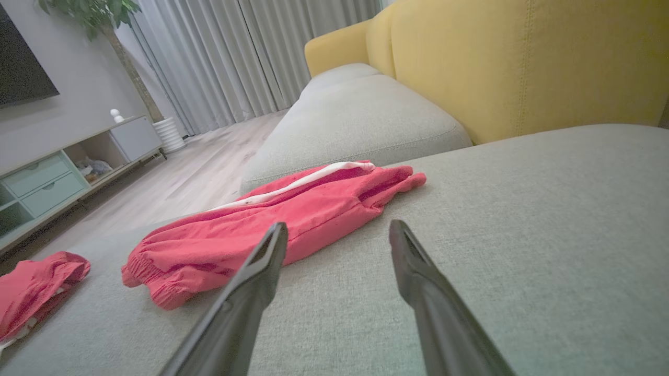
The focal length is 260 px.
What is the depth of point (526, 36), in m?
0.400
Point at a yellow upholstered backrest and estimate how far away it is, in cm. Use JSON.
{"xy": [528, 66], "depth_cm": 41.8}
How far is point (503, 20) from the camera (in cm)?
42.1
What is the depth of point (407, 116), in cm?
62.2
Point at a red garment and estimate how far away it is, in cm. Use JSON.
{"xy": [184, 261], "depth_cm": 21.2}
